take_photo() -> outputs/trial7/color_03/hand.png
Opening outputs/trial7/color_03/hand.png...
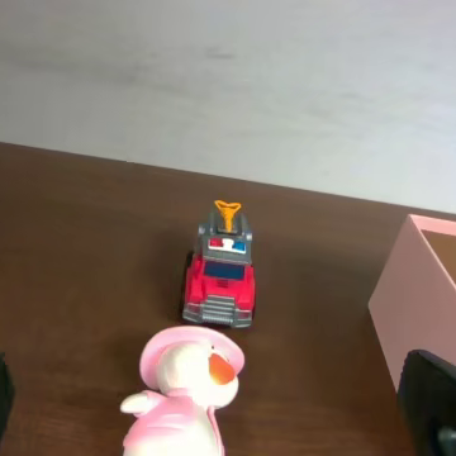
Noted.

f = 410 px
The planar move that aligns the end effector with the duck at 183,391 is 0.5 inches to the left and 4.4 inches down.
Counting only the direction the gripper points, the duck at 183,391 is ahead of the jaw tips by 3.8 inches.
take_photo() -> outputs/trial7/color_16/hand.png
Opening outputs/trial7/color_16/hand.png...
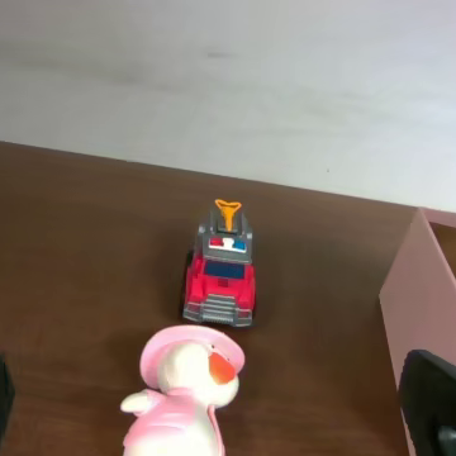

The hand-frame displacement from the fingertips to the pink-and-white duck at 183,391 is 0.5 inches to the left, 4.4 inches down and 3.8 inches forward.
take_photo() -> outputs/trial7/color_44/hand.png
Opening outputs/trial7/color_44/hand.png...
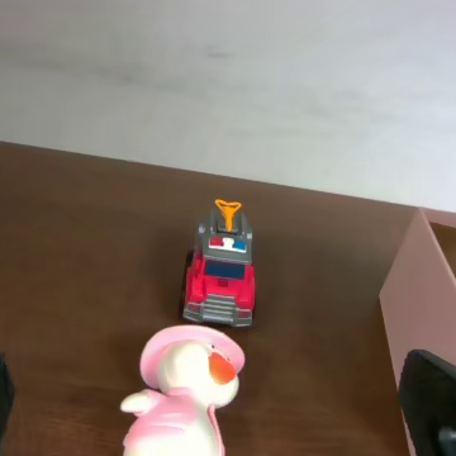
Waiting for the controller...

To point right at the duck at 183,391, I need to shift 0.5 inches to the left and 4.4 inches down.
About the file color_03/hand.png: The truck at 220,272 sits 8.9 inches from the gripper's fingertips.
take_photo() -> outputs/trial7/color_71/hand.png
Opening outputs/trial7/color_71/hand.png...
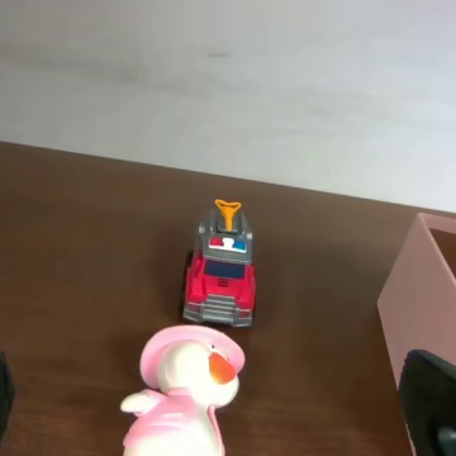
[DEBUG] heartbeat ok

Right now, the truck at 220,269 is 8.9 inches from the gripper tips.
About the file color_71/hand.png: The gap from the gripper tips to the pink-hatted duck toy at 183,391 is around 5.8 inches.
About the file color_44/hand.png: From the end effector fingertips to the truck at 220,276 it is 9.0 inches.
